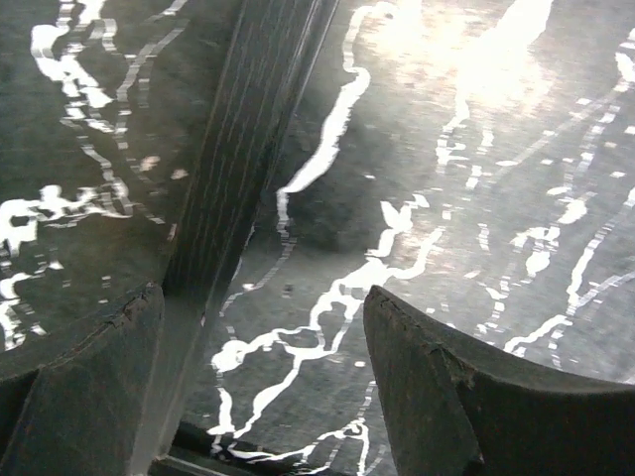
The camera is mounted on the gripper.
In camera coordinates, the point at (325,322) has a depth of 18.3cm.
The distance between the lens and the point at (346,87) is 14.4cm.
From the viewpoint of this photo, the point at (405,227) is 16.5cm away.
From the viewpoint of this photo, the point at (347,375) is 19.5cm away.
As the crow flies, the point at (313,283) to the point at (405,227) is 4.2cm.
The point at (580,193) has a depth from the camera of 16.1cm.
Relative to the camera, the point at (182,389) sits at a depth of 18.8cm.
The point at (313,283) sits 17.5cm from the camera.
